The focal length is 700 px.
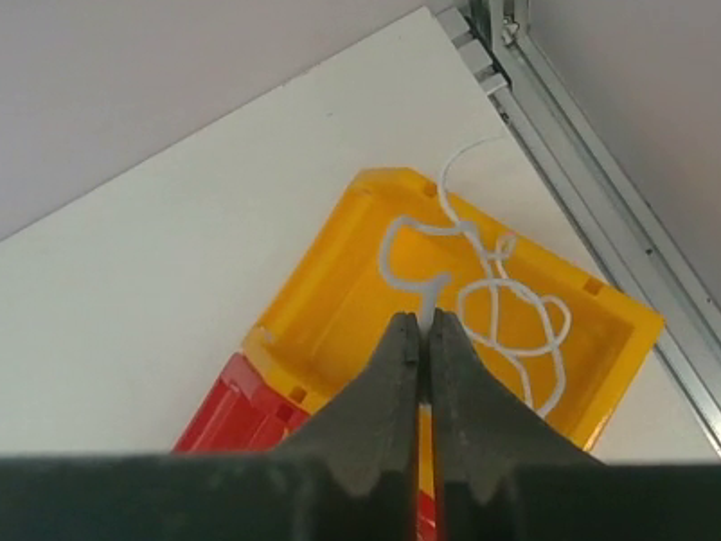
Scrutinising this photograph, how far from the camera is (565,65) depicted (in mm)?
426

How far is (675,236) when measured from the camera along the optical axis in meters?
0.397

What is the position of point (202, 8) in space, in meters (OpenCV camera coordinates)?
(-0.079, -0.133, 0.359)

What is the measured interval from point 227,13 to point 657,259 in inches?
10.98

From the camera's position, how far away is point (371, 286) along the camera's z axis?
39.8 centimetres

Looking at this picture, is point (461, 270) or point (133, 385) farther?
point (133, 385)

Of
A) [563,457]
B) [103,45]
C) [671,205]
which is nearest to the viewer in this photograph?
[563,457]

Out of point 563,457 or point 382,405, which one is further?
point 382,405

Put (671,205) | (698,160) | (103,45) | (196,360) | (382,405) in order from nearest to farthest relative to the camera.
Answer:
(382,405) → (698,160) → (103,45) → (671,205) → (196,360)

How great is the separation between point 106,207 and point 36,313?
0.075 metres

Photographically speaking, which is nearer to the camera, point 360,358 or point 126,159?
point 360,358

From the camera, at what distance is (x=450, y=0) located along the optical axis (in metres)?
0.442

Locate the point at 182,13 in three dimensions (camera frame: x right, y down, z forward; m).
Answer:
(-0.089, -0.129, 0.357)

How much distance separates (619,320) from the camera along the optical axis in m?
0.295

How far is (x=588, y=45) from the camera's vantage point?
0.378 meters

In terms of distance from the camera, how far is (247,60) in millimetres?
409

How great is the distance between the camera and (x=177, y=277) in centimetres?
42.9

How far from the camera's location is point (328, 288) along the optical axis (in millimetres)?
384

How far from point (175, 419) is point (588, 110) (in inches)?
12.20

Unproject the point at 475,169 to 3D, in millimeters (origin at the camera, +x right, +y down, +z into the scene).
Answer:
(68, -59, 405)

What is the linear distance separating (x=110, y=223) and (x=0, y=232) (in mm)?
68

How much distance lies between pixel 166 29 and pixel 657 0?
0.237m

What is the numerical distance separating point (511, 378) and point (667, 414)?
0.288 ft
